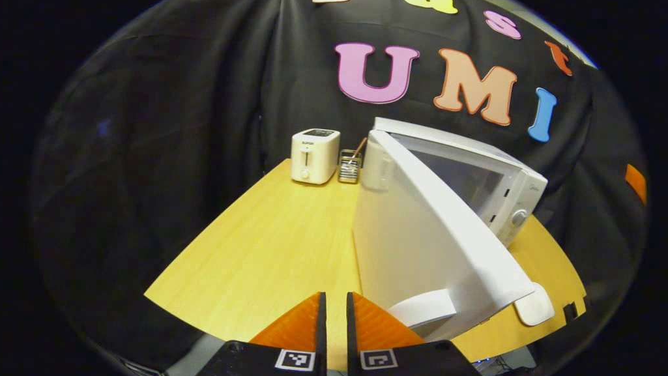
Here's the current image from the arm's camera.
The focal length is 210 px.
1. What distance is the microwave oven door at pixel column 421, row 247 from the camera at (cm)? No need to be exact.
14 centimetres, roughly.
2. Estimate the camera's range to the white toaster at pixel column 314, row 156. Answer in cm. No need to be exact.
That's 61 centimetres.
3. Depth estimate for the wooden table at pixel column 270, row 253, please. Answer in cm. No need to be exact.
The depth is 38 centimetres.
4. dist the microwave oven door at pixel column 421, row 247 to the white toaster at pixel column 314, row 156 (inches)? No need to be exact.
Just about 20 inches.
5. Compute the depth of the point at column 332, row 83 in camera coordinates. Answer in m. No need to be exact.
0.73 metres, roughly.
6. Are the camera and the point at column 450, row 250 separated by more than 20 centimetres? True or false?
False
